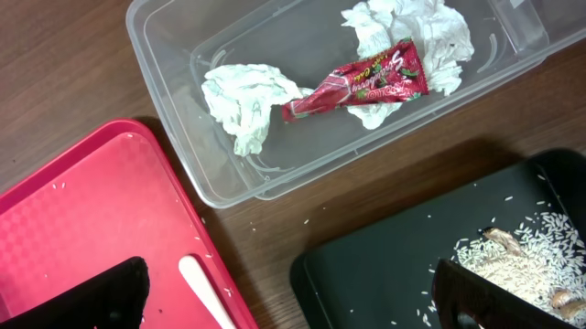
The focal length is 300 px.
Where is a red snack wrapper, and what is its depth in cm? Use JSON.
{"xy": [383, 78], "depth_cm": 27.0}
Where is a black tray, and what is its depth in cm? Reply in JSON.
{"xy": [361, 278], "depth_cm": 29.9}
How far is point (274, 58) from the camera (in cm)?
32.0
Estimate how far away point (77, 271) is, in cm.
34.9
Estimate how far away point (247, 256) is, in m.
0.318
